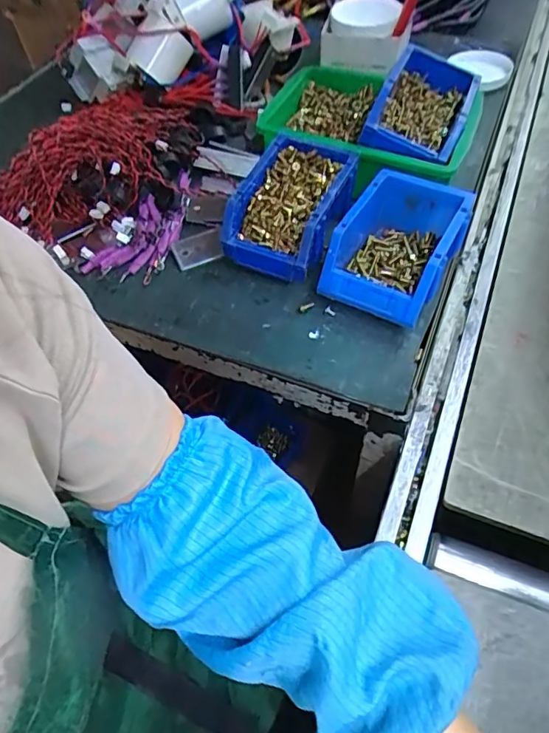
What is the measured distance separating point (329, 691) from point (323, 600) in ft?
0.136

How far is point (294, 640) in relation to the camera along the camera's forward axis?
26.9 cm

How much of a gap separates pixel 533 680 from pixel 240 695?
0.807 feet

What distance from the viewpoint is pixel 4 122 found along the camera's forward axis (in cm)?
83.6

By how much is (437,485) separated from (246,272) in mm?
301

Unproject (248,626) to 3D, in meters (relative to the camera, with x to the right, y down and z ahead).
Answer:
(-0.015, 0.151, 0.296)

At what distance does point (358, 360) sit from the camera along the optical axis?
506mm

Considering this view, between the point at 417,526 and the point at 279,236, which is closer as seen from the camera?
the point at 417,526

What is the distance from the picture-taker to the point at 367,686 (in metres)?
0.262

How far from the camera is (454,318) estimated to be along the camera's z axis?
555mm

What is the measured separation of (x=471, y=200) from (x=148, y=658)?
54.2cm

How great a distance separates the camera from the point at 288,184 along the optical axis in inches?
22.28

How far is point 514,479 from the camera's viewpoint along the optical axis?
0.445 meters

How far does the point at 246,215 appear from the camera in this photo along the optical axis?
54.9 centimetres

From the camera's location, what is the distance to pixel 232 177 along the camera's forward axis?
0.631m

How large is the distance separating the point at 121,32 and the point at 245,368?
588mm

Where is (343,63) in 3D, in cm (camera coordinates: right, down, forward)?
(9.6, -42.0, 70.4)

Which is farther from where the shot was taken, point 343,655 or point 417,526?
point 417,526

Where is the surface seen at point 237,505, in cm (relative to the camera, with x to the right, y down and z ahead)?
(-2.1, 7.9, 29.1)

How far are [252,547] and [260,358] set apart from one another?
24.0 cm

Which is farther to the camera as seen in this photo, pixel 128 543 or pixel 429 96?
pixel 429 96

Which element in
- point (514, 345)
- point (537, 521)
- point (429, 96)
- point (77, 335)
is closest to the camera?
point (77, 335)

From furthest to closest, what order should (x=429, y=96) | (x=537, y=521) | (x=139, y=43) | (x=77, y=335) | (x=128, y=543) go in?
(x=139, y=43), (x=429, y=96), (x=537, y=521), (x=128, y=543), (x=77, y=335)
